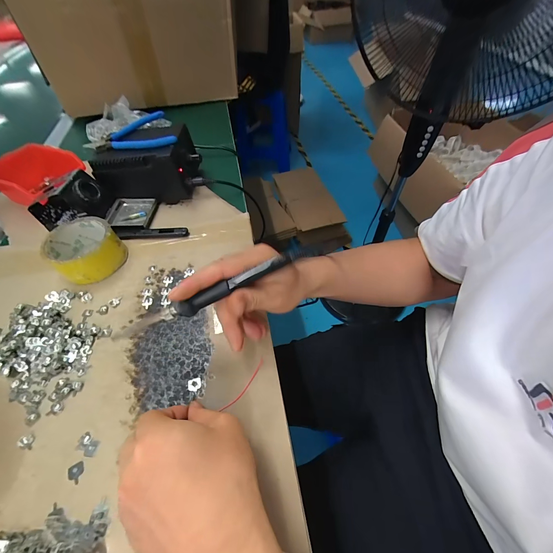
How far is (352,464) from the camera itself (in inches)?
15.21

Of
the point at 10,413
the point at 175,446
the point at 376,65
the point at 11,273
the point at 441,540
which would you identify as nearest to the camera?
the point at 175,446

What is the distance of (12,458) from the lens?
0.816 ft

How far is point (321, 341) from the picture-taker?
51.4 cm

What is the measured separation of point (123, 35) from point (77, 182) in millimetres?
495

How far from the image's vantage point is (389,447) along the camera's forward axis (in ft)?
1.26

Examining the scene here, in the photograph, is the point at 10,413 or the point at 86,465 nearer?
the point at 86,465

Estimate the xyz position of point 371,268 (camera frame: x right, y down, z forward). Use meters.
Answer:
(0.125, -0.011, 0.349)

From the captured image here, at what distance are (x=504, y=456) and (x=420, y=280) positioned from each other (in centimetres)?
20.6

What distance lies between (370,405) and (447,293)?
8.21 inches

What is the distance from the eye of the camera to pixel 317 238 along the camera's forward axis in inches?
52.69

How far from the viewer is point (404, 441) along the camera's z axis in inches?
14.99

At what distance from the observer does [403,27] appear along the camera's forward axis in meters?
1.03

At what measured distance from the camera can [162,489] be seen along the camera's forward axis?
16.3cm

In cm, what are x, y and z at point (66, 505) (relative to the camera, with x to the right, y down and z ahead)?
(-17.9, 19.4, 22.6)

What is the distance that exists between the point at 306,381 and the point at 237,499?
31.0 cm

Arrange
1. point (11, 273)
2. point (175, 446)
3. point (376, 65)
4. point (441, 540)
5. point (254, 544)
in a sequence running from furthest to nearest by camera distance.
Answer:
1. point (376, 65)
2. point (11, 273)
3. point (441, 540)
4. point (175, 446)
5. point (254, 544)

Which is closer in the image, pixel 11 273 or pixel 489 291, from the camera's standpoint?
pixel 489 291

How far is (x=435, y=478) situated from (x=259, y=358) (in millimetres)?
287

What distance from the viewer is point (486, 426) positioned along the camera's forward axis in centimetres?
25.9

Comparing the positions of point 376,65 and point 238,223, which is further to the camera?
point 376,65

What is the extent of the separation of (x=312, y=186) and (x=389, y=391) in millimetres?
1218

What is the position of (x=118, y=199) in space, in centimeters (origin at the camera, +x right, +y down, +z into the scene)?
(-27.3, -13.3, 45.9)
